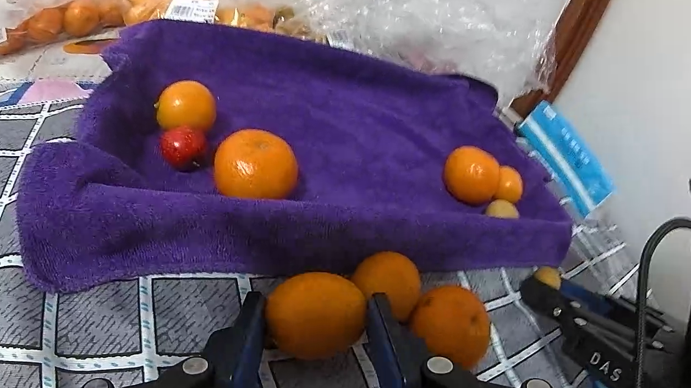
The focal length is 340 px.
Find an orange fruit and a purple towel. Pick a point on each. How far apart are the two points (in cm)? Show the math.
Orange fruit: pixel (314, 314), depth ~ 10.3 cm
Purple towel: pixel (372, 130), depth ~ 26.1 cm
Gap in the image plane ~ 10.9 cm
Depth gap = 26.1 - 10.3 = 15.8 cm
Straight-line distance = sqrt(gap in the image plane**2 + depth gap**2) = sqrt(10.9**2 + 15.8**2) = 19.2 cm
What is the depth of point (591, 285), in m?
0.219
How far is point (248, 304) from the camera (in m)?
0.107
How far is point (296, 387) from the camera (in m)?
0.115
